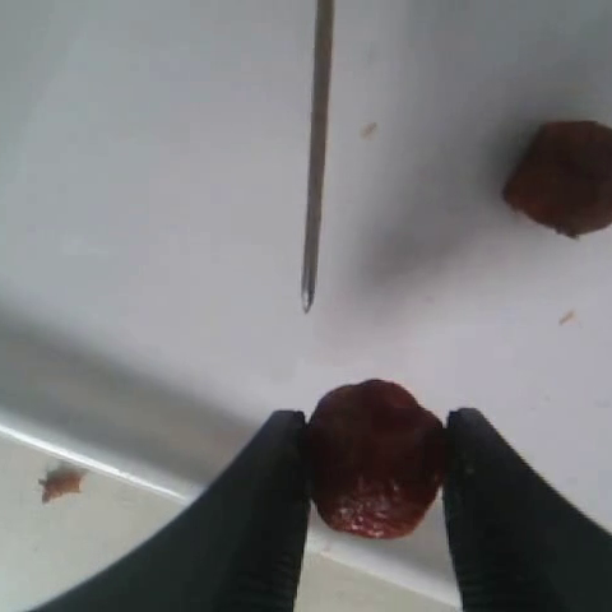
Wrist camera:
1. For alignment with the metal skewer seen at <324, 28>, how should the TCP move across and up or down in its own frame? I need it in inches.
The in-plane displacement from the gripper axis to the metal skewer seen at <324, 28> amounts to 0.4 in left and 3.0 in up.
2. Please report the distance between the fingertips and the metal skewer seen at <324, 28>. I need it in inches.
About 3.3 in from the metal skewer seen at <324, 28>.
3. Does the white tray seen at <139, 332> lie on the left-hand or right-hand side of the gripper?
Hmm, left.
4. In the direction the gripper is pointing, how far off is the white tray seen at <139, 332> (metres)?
0.023 m or so.
